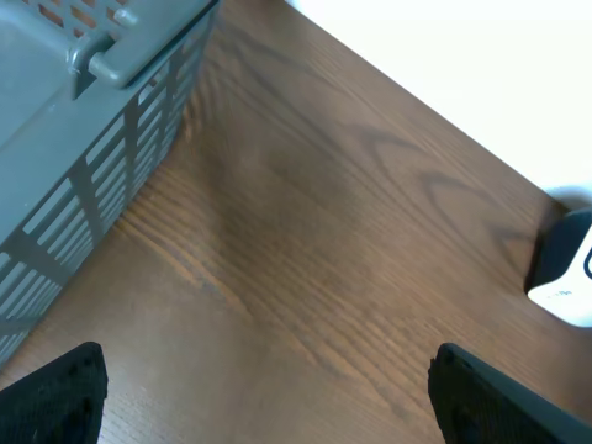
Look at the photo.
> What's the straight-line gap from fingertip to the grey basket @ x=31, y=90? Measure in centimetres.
Approximately 36.6 cm
